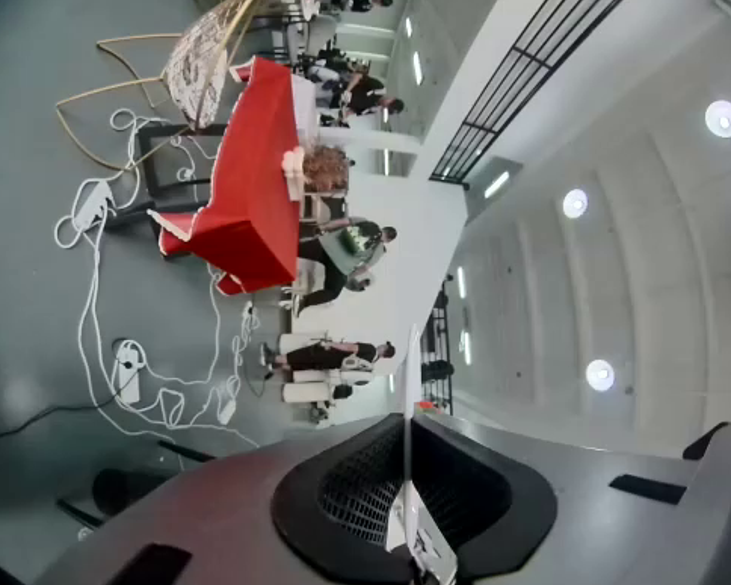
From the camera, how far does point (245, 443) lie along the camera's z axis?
180.2 centimetres

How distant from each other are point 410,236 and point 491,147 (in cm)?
249.3

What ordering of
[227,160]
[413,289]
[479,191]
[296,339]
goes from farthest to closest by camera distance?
1. [479,191]
2. [413,289]
3. [296,339]
4. [227,160]

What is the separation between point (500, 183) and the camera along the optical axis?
15.538 ft

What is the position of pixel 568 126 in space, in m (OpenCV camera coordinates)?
(3.473, -3.092, 2.610)

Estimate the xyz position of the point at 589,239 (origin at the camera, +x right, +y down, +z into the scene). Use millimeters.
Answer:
(3890, -1010, 2852)

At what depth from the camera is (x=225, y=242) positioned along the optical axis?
0.666m

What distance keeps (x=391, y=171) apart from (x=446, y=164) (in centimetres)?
127.6

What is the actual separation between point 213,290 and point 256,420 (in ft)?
4.745

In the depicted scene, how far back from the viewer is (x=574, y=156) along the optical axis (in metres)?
2.890

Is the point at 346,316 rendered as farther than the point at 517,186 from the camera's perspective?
No

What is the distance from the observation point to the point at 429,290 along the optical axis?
13.567 feet

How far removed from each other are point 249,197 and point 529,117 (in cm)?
462.6

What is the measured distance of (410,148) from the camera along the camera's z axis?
381.4cm

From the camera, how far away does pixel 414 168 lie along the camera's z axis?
4.332 m

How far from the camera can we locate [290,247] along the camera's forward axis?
1107 millimetres

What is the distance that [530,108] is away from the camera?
2564mm

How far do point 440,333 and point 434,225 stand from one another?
9.138 ft

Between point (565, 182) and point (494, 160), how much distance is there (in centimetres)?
160.9

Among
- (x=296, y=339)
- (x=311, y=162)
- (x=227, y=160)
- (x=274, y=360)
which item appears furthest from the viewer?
(x=296, y=339)

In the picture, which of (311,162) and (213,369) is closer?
(311,162)

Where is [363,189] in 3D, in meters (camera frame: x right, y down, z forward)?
(-0.077, -1.987, 4.255)

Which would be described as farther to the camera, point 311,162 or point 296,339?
point 296,339
